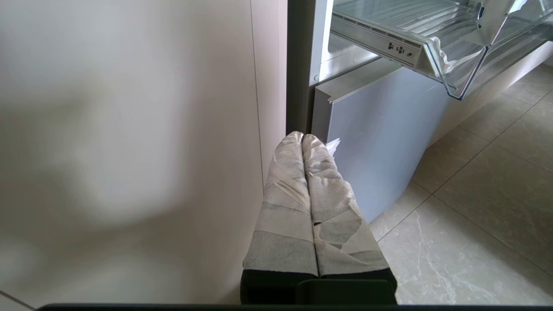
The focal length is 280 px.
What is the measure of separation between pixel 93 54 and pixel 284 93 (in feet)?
1.042

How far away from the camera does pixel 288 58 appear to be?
0.522 meters

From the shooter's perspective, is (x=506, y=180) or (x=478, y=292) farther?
(x=506, y=180)

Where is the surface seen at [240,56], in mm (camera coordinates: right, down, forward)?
(-54, -153, 425)

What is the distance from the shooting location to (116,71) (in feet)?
1.070

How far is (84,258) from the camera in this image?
1.475 feet

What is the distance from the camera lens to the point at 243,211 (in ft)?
2.220

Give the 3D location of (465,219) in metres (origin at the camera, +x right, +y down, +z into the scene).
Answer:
(0.837, 0.272, 1.239)

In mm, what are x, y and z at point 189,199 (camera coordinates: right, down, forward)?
(-163, 78, 530)

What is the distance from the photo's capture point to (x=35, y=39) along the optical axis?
26.6 centimetres

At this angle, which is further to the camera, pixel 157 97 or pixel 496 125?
pixel 496 125

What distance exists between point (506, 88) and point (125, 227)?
241.6cm

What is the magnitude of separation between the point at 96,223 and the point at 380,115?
0.593 meters

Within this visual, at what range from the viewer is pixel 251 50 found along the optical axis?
1.417ft

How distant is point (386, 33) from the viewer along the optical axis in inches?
17.54

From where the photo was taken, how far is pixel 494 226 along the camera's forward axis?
3.973ft

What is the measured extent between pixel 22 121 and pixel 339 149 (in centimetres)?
51.6

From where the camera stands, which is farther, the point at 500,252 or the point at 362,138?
the point at 500,252

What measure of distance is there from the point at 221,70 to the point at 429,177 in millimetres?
1315

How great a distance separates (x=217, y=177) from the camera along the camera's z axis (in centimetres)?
54.7

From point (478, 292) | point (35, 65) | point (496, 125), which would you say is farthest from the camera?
point (496, 125)

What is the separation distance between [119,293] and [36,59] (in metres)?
0.465

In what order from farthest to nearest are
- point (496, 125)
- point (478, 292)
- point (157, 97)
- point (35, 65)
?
1. point (496, 125)
2. point (478, 292)
3. point (157, 97)
4. point (35, 65)
